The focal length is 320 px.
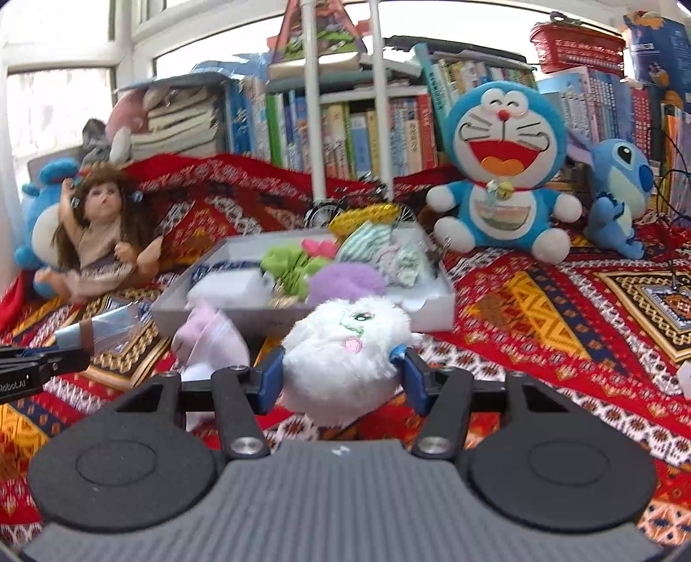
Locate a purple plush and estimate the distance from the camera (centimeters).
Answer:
(346, 281), 29.8 centimeters

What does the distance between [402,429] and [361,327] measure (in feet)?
0.293

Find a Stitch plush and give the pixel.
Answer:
(618,195)

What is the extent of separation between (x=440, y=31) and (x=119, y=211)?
2.359 ft

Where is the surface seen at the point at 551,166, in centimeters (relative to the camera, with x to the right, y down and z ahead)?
(26.1, -13.7, 32.4)

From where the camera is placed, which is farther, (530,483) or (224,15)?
(224,15)

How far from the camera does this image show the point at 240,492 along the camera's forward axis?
0.139ft

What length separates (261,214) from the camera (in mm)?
528

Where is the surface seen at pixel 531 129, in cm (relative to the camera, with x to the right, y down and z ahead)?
(22.7, -17.5, 30.7)

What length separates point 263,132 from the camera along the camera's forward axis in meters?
0.489

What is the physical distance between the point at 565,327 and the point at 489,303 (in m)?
0.083

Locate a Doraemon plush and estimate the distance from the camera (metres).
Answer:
(501, 173), 0.355 metres

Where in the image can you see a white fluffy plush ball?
[346, 346]

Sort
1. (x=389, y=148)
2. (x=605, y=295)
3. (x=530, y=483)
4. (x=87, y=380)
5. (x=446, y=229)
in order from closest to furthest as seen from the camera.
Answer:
(x=530, y=483) < (x=87, y=380) < (x=605, y=295) < (x=446, y=229) < (x=389, y=148)

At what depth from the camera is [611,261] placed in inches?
13.54

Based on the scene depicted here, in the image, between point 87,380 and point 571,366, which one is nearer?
point 571,366

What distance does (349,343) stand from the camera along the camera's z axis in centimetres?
13.2

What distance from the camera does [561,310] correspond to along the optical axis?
269mm

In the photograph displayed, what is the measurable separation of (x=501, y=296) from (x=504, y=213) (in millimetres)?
131

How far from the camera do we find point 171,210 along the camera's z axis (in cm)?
51.8

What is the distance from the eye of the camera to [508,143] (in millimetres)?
329
